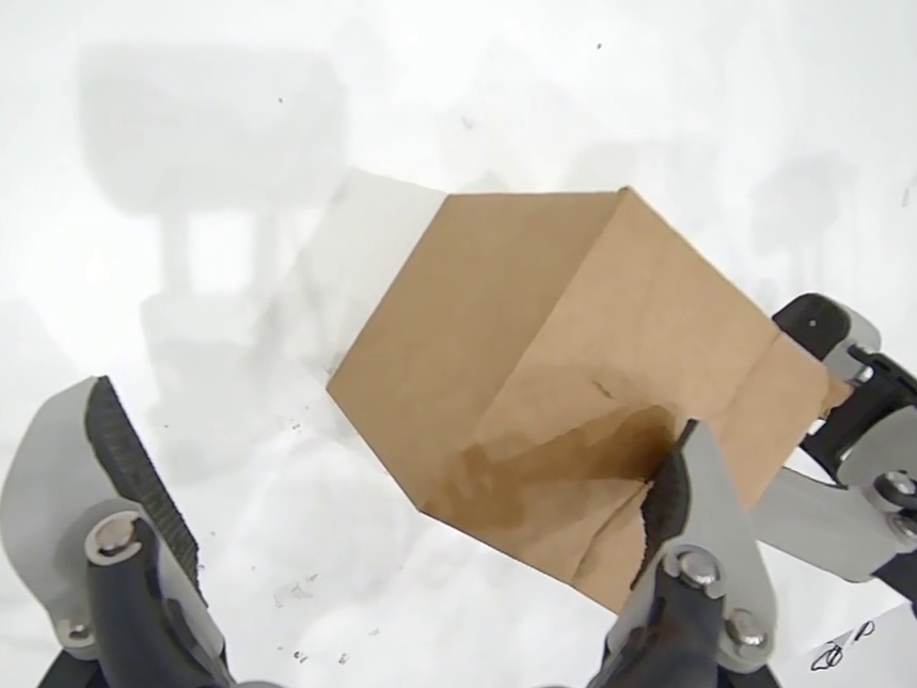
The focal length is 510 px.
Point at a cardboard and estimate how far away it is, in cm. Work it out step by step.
Location: (548, 340)
Edge pixels: (442, 520), (693, 249)
Apparent span = √((693 - 442)² + (520 - 249)²) = 369 px
Actual span ≈ 7.8 cm
Depth = focal length · actual span / apparent span = 510 · 7.8 / 369 = 10.8 cm
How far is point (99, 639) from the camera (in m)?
0.066
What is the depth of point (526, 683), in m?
0.276
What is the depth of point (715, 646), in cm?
7.3
